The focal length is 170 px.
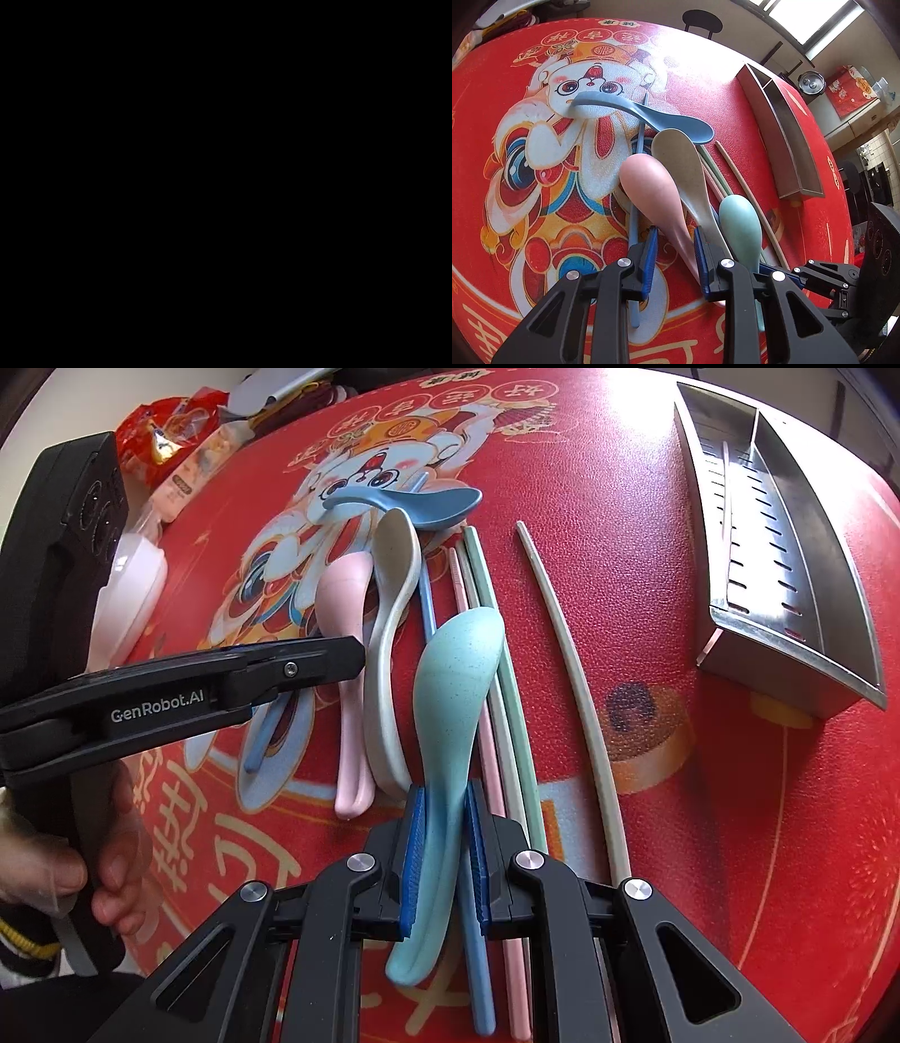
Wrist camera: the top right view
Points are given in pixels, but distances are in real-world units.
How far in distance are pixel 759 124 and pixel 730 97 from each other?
66mm

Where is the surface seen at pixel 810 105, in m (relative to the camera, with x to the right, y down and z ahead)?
(1.480, -0.878, 1.290)

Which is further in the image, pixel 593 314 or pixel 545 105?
pixel 545 105

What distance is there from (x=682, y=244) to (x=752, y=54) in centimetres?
152.5

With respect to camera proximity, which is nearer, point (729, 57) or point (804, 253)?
point (804, 253)

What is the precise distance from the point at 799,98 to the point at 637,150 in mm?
685

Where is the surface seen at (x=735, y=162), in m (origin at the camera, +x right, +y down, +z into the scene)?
(0.070, -0.028, 0.192)

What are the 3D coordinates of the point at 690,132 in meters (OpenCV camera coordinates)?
(0.016, -0.052, 0.161)

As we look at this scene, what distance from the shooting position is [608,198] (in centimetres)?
12.7

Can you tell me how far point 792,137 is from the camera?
10.15 inches

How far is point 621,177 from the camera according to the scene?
126 mm

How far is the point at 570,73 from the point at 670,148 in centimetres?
17.1

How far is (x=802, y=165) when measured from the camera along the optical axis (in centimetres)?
23.8

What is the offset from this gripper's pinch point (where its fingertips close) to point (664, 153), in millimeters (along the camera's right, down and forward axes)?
(-8, -61, 11)

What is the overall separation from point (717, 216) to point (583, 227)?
11.3cm

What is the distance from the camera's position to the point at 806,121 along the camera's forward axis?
40.7 cm

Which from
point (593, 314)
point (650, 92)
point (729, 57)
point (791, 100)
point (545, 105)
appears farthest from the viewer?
point (791, 100)

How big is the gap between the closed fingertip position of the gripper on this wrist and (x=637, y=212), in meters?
0.032

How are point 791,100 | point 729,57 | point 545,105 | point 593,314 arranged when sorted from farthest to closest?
point 791,100, point 729,57, point 545,105, point 593,314

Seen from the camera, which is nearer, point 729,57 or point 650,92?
point 650,92

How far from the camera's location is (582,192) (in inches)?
4.77

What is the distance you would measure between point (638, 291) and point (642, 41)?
14.03 inches

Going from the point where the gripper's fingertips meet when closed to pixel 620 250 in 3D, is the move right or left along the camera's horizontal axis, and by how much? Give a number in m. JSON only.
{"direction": "left", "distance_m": 0.040}

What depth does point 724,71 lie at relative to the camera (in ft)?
0.923

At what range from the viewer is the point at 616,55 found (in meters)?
0.193

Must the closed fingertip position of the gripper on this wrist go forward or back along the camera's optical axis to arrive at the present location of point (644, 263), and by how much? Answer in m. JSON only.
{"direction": "back", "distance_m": 0.051}

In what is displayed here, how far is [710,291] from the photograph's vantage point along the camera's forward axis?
6.5cm
